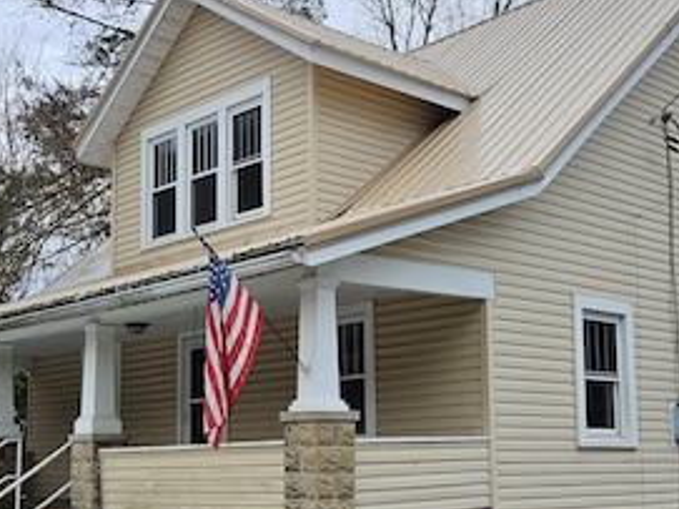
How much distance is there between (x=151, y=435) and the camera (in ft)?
46.9

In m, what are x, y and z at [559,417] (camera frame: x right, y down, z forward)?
(2.31, 1.71, 10.78)

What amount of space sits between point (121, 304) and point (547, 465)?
465 cm

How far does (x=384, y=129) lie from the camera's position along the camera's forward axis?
12395 millimetres

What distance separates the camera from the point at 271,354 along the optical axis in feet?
41.7

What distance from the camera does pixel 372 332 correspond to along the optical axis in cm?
1149

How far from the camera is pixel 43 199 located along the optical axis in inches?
800

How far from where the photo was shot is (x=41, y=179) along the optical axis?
20.3 metres

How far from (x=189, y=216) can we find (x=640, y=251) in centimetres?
557

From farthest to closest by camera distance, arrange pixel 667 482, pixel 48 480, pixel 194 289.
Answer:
pixel 48 480 > pixel 667 482 > pixel 194 289

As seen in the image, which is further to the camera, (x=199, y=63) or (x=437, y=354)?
(x=199, y=63)

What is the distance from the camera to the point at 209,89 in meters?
13.4

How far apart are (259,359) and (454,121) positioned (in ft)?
12.3

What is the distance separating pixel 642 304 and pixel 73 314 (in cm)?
646

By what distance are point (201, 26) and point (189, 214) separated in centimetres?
240

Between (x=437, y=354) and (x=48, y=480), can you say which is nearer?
(x=437, y=354)

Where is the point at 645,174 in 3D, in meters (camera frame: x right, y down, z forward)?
(3.68, -0.95, 12.61)

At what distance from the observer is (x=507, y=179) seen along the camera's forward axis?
9.87 m

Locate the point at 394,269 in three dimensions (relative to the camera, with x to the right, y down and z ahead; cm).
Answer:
(50, 14, 943)

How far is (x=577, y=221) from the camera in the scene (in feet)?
37.7

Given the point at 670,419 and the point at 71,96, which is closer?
the point at 670,419

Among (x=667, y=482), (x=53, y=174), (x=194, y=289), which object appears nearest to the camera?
(x=194, y=289)

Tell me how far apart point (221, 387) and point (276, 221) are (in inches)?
142
